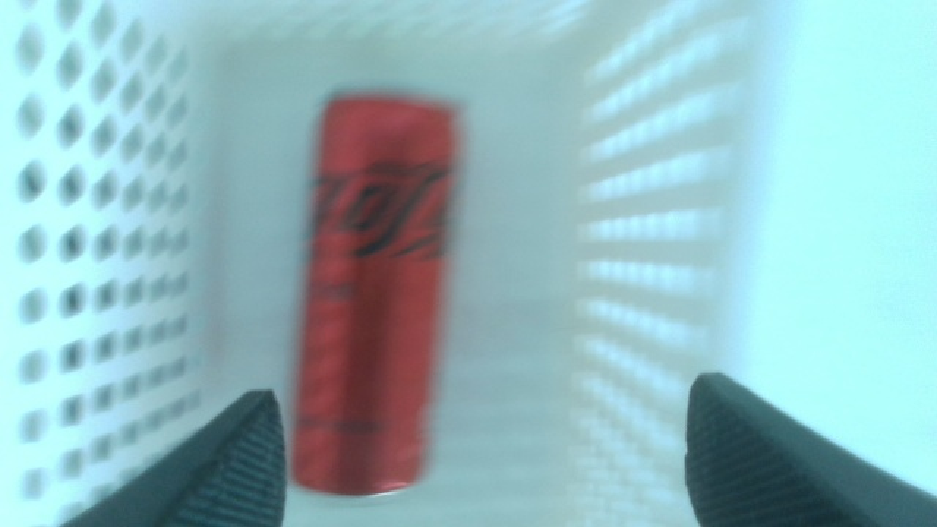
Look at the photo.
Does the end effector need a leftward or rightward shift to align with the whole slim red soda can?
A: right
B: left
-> B
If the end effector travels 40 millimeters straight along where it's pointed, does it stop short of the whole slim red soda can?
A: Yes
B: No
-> A
